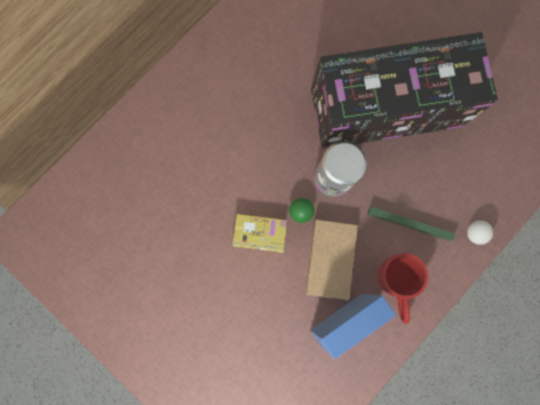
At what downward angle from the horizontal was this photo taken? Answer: 81 degrees.
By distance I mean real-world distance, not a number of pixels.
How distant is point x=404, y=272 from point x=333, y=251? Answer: 13.1 centimeters.
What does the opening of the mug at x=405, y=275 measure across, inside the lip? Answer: 6.2 centimeters.
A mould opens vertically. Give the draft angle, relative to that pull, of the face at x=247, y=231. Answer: 90 degrees.
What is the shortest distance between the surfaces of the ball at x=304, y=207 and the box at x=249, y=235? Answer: 0.9 centimeters.
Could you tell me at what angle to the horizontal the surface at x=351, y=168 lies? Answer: 0 degrees.
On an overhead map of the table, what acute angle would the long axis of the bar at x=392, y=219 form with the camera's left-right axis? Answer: 18 degrees.
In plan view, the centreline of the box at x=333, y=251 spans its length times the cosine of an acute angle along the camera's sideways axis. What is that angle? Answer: 82 degrees.
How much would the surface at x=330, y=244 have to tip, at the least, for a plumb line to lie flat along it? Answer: 90 degrees.
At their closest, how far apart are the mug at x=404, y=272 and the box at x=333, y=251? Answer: 4.3 centimeters.
